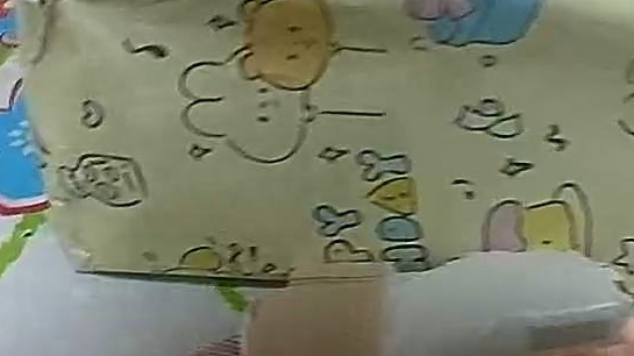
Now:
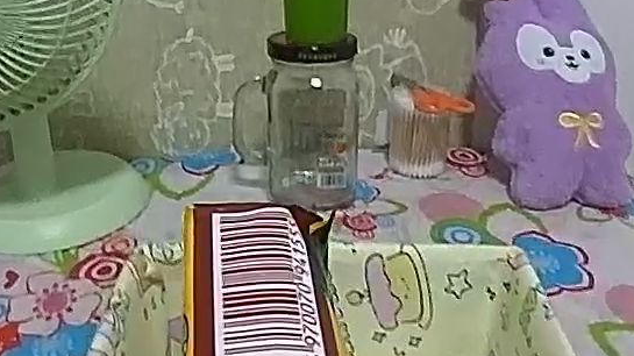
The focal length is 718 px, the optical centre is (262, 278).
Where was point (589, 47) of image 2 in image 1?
out of view
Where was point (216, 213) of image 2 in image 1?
moved
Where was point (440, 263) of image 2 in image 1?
out of view
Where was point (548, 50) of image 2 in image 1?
out of view
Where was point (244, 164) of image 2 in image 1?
out of view
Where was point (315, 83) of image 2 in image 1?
out of view
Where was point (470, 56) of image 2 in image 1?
out of view
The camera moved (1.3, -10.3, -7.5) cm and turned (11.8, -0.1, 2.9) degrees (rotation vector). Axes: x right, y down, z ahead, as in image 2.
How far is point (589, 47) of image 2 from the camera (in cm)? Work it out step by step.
Match in image 1: out of view, so can't triangulate
Depth ~ 59.3 cm
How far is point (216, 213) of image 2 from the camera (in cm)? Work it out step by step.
Match in image 1: it moved, so can't triangulate
Depth ~ 11.1 cm
